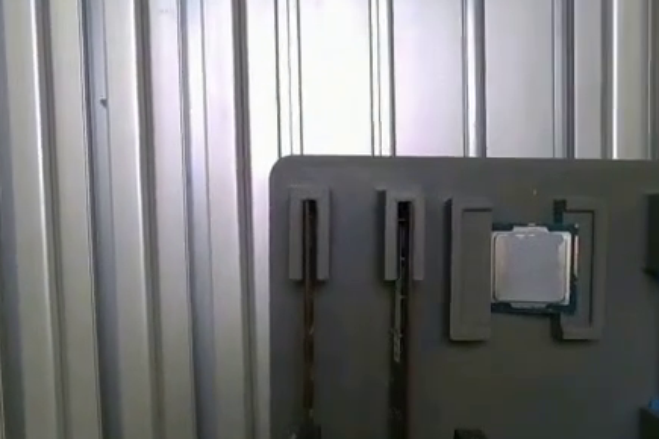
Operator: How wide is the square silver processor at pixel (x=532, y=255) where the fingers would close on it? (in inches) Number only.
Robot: 1.2
